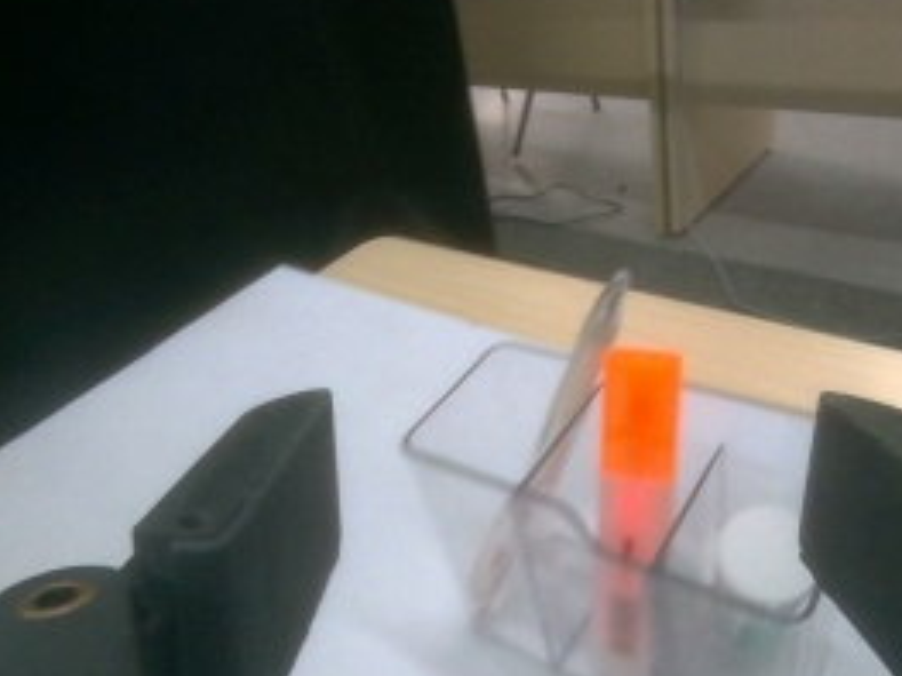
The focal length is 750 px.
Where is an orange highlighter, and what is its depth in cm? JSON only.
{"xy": [632, 475], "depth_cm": 23.6}
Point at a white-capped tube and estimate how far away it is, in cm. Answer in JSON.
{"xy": [763, 547], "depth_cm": 19.7}
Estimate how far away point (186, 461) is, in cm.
41.1
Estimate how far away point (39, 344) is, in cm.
101.2
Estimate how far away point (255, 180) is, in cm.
124.4
